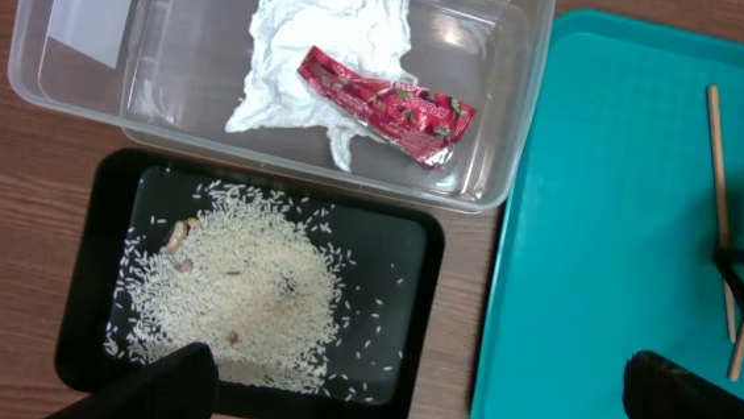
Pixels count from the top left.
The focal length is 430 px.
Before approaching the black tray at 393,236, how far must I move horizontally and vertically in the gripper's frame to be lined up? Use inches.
Go 1.0 in left and 4.3 in down.
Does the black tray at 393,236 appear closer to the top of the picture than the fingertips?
Yes.
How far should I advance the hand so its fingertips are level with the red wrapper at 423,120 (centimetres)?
Still 26.6 cm.
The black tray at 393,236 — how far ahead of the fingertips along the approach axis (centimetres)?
About 25.8 cm.
